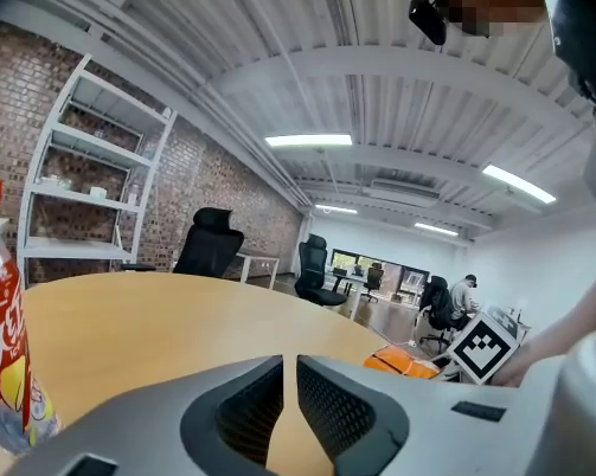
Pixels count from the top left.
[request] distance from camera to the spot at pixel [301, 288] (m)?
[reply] 2.019 meters
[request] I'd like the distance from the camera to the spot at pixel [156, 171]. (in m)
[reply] 1.788 meters
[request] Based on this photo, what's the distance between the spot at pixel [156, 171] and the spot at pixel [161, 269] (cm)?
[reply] 127.3 centimeters
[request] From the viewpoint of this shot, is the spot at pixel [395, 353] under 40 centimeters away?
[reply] Yes
